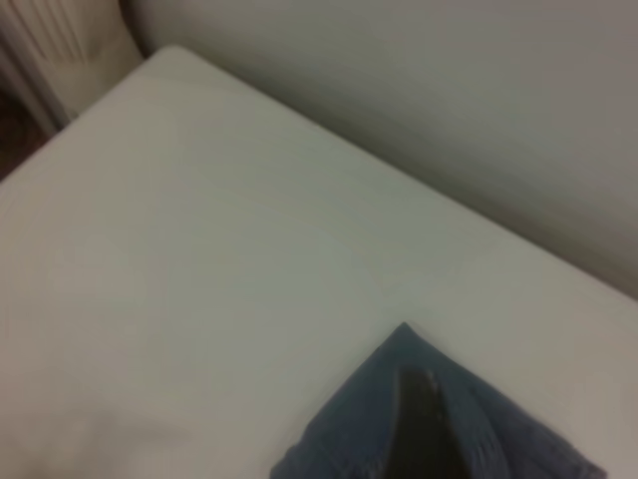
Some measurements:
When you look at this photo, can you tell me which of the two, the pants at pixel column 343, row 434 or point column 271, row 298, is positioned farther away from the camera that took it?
I think point column 271, row 298.
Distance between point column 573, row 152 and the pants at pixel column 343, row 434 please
~39.1cm
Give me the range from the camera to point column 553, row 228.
Depth: 77.8cm.
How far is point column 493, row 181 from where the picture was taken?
Maybe 78.3cm.
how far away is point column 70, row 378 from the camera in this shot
Roughly 69.5cm from the viewpoint.
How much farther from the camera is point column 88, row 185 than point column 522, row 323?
My estimate is 17.0cm.
